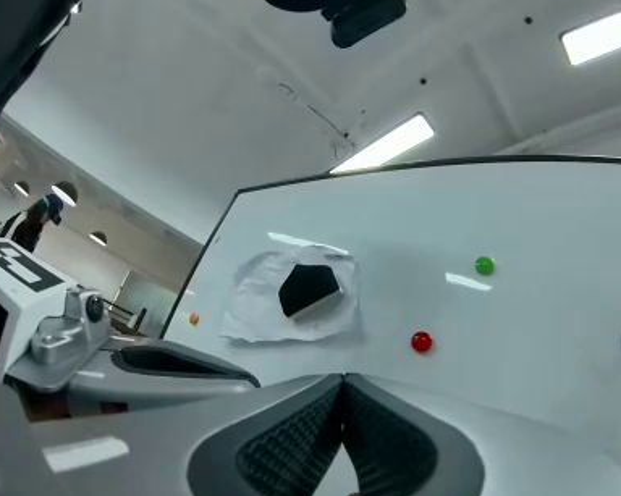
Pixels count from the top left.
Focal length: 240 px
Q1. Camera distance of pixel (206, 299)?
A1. roughly 60.8 cm

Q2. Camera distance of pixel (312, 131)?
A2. roughly 227.3 cm

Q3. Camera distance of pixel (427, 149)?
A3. roughly 241.9 cm

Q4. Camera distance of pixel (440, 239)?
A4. roughly 38.8 cm

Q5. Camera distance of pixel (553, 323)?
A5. roughly 22.7 cm

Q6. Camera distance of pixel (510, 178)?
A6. roughly 37.8 cm

